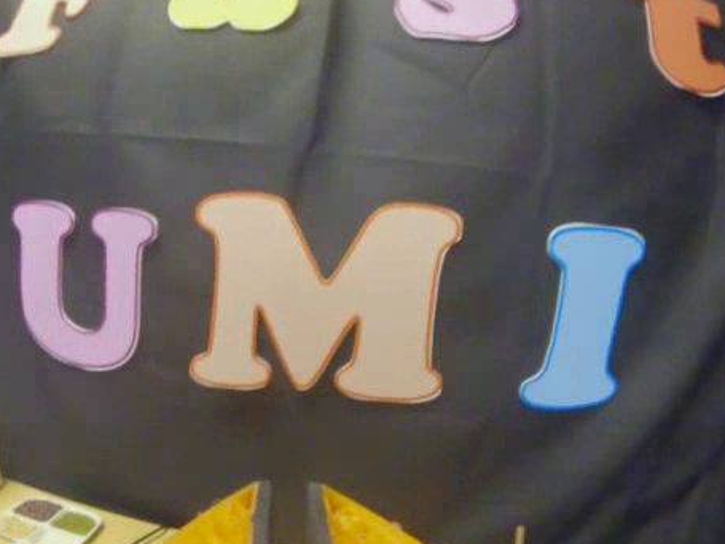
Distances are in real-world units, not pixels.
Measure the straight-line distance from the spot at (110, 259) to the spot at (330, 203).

Around 34.9 centimeters.

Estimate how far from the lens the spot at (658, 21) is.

Around 67.0 centimeters.

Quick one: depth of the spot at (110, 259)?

Around 70.8 centimeters.

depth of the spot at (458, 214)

Around 68.9 centimeters.

